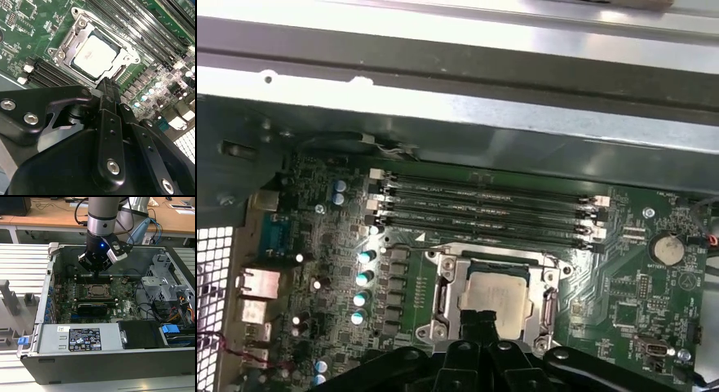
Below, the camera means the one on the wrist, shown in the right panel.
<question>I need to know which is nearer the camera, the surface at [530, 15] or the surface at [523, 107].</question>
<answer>The surface at [523, 107].</answer>
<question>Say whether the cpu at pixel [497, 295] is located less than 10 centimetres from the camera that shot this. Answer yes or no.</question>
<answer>No.</answer>
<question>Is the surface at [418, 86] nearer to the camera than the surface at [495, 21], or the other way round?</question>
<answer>The surface at [418, 86].</answer>
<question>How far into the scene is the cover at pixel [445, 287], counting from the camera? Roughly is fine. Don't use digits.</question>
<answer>Twenty-two centimetres.</answer>
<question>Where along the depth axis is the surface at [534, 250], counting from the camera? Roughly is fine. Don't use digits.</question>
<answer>Twenty-two centimetres.</answer>
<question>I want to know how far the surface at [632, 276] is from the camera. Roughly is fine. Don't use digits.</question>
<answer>Twenty-two centimetres.</answer>
